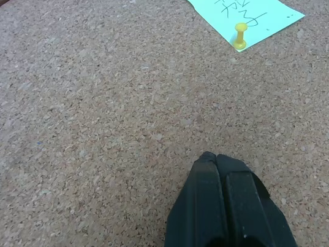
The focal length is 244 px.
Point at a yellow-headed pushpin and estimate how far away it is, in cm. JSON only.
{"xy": [241, 36], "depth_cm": 13.9}
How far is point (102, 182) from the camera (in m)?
0.11
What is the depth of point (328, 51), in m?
0.14
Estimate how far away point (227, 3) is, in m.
0.16
